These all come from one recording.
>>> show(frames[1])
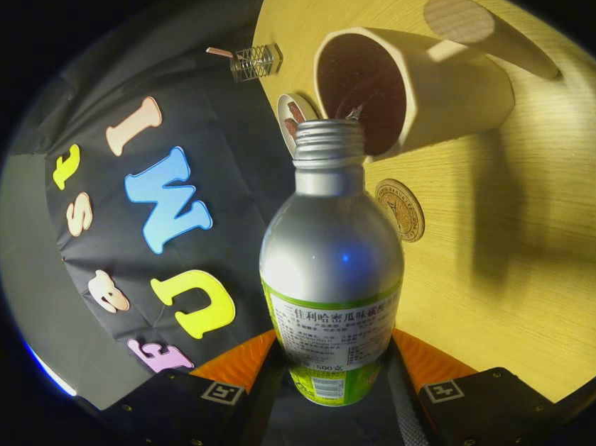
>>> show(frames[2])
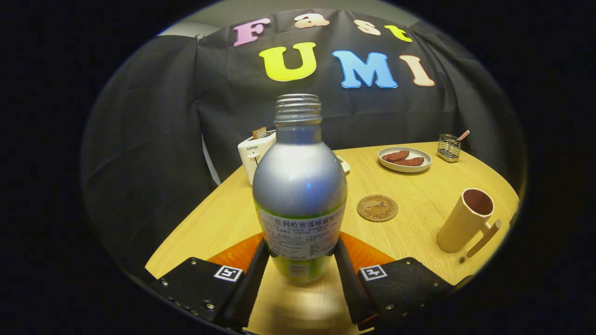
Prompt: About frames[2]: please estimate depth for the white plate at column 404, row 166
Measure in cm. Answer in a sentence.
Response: The distance from the camera to the white plate at column 404, row 166 is 36.6 cm.

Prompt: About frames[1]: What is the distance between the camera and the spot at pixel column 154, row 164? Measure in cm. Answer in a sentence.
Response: In camera coordinates, the spot at pixel column 154, row 164 has a depth of 69.5 cm.

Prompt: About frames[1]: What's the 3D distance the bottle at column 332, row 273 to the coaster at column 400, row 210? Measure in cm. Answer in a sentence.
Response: distance from the bottle at column 332, row 273 to the coaster at column 400, row 210 is roughly 26.2 cm

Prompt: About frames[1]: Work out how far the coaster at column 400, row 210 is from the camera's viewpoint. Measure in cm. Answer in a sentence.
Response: Relative to the camera, the coaster at column 400, row 210 sits at a depth of 30.0 cm.

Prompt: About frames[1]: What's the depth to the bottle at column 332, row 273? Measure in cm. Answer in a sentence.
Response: The bottle at column 332, row 273 has a depth from the camera of 7.6 cm.

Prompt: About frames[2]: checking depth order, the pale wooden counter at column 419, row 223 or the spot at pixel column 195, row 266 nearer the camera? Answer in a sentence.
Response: Comparing the pale wooden counter at column 419, row 223 with the spot at pixel column 195, row 266, the nearer to the camera is the spot at pixel column 195, row 266.

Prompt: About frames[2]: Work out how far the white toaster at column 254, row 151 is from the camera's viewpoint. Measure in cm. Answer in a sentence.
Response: The photo places the white toaster at column 254, row 151 at a depth of 37.8 cm.

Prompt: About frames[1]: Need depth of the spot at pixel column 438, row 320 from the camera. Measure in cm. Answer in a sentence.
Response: The spot at pixel column 438, row 320 is at a depth of 31.7 cm.

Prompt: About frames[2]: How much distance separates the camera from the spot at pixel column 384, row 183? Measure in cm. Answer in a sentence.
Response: The camera sees the spot at pixel column 384, row 183 at a depth of 35.9 cm.

